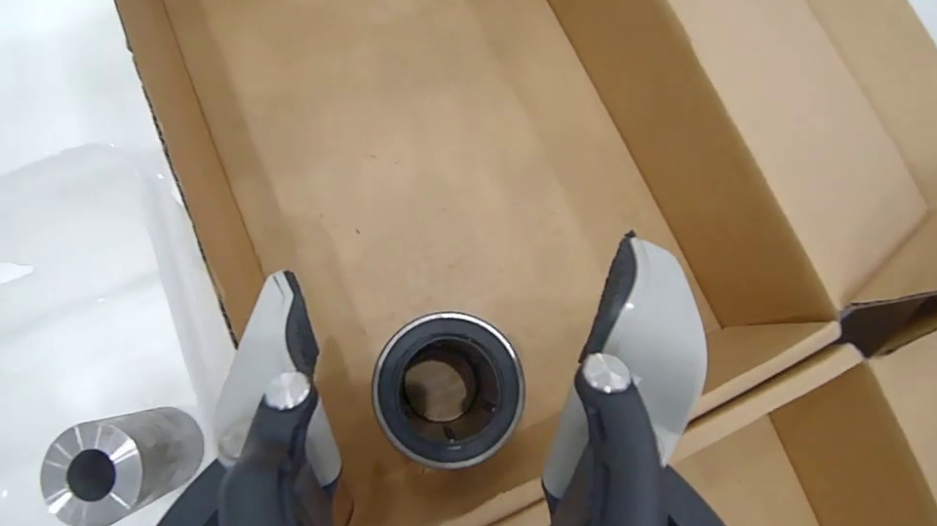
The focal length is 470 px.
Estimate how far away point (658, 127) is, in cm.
22.3
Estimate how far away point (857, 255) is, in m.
0.19
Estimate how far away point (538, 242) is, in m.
0.24
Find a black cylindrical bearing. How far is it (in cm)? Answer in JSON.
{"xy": [448, 378], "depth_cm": 21.5}
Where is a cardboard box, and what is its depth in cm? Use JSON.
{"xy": [444, 35], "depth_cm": 25.5}
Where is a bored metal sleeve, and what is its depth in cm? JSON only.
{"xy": [101, 470], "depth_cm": 16.3}
